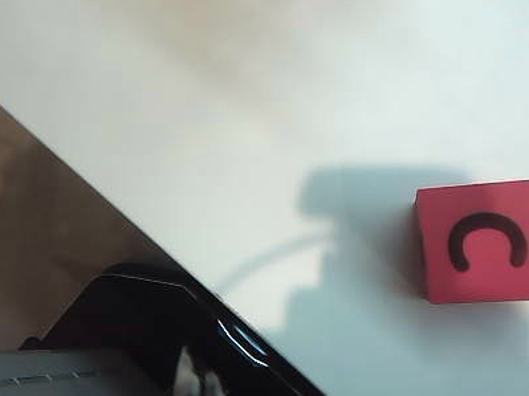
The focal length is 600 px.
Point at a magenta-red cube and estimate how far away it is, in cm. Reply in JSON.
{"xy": [483, 231], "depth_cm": 26.1}
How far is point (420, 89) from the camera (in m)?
0.329
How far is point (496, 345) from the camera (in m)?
0.298
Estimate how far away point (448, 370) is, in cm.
30.1
